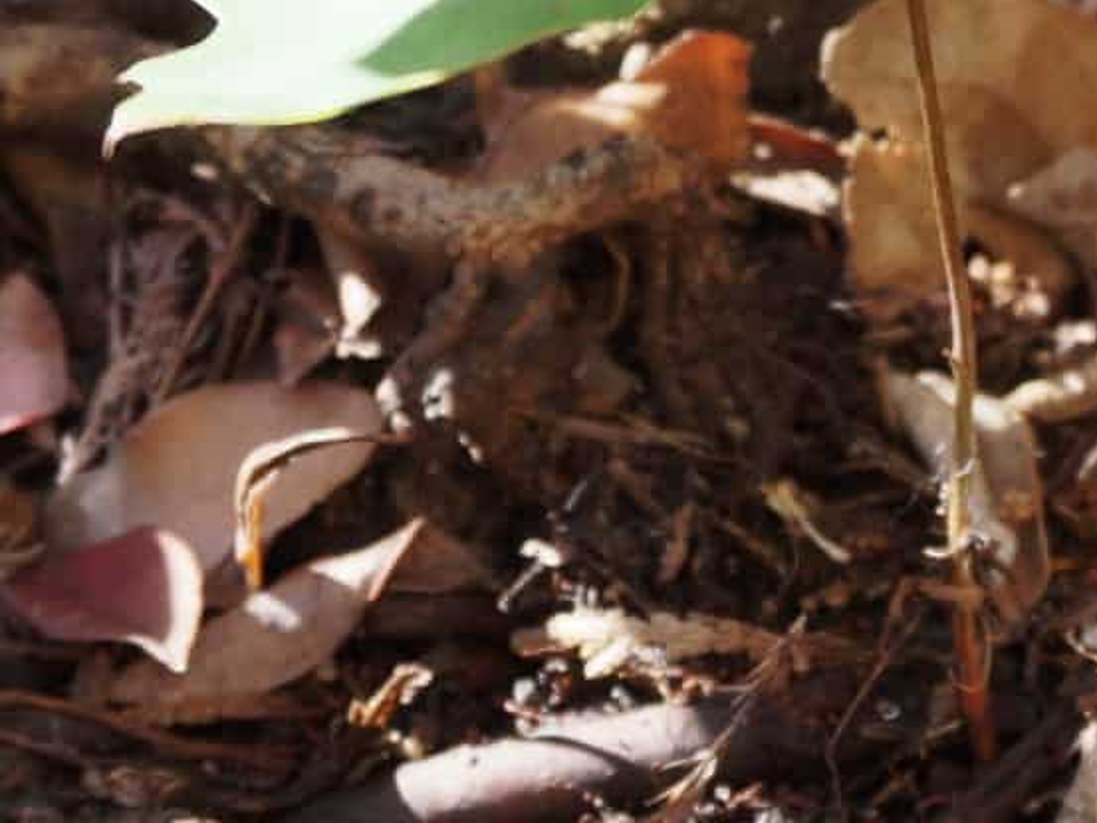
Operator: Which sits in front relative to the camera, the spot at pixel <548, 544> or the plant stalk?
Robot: The plant stalk
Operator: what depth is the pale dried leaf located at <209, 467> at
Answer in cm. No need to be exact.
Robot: Approx. 37 cm
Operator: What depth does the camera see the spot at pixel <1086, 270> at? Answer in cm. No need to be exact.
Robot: Approx. 40 cm
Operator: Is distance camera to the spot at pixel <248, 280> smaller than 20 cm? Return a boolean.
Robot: False
